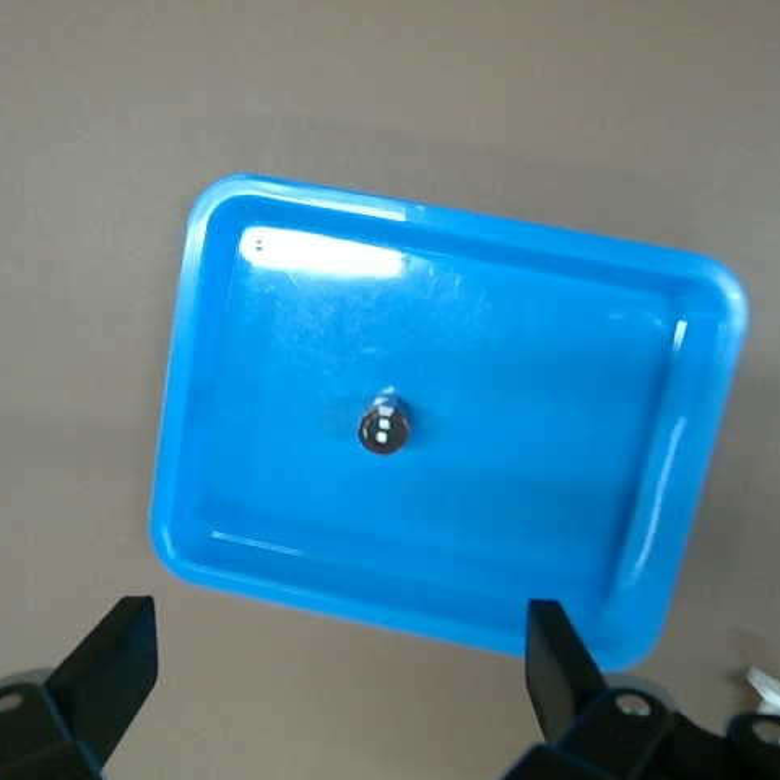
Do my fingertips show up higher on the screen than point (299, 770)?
Yes.

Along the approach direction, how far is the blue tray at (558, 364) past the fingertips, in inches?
About 9.6 inches.

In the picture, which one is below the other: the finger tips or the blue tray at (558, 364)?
The finger tips.

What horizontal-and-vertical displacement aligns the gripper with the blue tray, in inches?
4.8 inches to the right, 2.4 inches up.

